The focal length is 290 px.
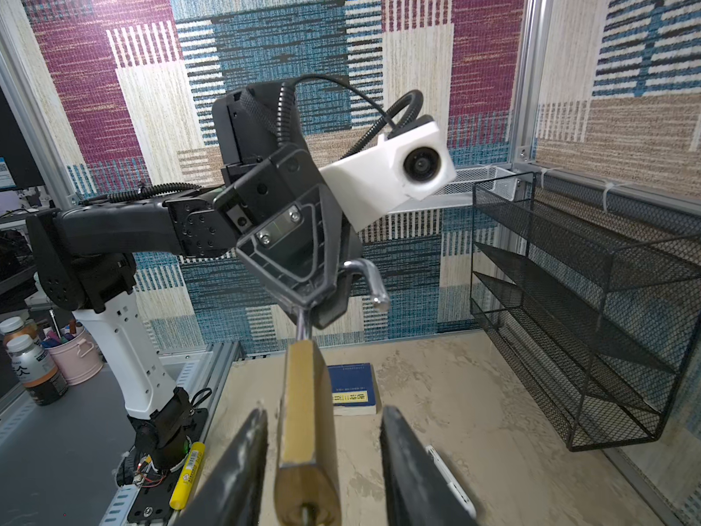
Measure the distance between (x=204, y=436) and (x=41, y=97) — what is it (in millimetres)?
733

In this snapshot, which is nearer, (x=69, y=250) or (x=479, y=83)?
(x=69, y=250)

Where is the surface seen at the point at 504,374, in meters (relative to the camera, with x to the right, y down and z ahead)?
(0.331, 0.228, 0.682)

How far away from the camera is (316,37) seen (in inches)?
22.55

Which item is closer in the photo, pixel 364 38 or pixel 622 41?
pixel 622 41

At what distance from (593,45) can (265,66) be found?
56.5 cm

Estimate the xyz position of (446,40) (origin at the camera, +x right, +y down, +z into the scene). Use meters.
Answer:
(0.187, -0.415, 0.603)

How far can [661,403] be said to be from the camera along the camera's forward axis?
44.4 cm

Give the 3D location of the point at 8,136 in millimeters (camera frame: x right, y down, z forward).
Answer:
(-798, -277, 616)

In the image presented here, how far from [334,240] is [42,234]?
0.387 metres

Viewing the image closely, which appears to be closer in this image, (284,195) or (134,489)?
(284,195)

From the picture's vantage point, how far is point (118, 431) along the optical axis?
58.9 cm

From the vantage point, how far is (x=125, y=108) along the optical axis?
0.576 metres

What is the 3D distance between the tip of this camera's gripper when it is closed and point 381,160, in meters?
0.149

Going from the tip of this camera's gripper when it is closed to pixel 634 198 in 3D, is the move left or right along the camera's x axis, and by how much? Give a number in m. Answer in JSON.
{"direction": "right", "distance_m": 0.386}

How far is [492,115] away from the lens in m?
0.669

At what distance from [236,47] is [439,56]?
0.406 m

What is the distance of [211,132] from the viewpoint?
61.4cm

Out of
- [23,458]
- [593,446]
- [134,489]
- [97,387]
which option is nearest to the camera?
[593,446]

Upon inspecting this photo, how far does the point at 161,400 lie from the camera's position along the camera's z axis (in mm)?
470

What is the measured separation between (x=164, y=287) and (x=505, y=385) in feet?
2.773

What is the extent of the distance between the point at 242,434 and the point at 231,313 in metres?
0.790

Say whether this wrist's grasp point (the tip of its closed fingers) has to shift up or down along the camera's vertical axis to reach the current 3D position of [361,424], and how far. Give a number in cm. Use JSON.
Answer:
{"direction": "down", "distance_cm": 24.8}

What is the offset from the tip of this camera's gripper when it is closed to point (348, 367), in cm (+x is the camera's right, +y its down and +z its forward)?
(0.2, 18.2, 61.6)

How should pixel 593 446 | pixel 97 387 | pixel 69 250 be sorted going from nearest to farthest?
pixel 69 250, pixel 593 446, pixel 97 387

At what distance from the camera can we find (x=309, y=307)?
12.5 centimetres

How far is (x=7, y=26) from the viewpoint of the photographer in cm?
50.1
